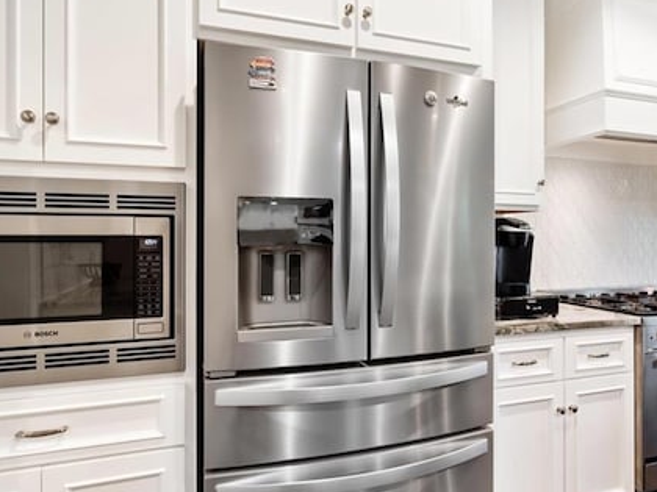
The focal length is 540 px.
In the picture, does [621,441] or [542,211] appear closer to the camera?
[621,441]

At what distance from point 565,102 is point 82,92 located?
2174 mm

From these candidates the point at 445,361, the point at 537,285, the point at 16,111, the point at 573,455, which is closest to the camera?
the point at 16,111

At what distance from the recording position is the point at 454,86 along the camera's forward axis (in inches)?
66.4

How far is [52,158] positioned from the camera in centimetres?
143

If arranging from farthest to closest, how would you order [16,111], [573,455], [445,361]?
[573,455] > [445,361] > [16,111]

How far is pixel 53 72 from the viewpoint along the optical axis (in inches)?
56.3

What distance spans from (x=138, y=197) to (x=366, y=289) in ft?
2.27

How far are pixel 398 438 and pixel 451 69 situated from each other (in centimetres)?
123

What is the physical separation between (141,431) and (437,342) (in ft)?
2.93

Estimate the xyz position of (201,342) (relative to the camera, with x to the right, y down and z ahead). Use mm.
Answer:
(-358, 273, 1545)

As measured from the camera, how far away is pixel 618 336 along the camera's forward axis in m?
2.32

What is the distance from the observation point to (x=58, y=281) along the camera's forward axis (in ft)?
4.80

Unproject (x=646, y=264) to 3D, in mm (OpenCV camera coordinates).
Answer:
(1949, 114, 3243)

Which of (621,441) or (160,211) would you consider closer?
(160,211)

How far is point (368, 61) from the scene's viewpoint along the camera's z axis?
1.60m

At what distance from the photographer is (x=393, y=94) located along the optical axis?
161cm

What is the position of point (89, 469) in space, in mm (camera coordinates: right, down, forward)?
(-628, 590, 1462)

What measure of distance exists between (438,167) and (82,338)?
113 centimetres

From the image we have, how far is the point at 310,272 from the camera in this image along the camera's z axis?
5.26ft

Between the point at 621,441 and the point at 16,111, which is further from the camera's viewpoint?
the point at 621,441

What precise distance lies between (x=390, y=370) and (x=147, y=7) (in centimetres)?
125

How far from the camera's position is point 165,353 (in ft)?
5.05
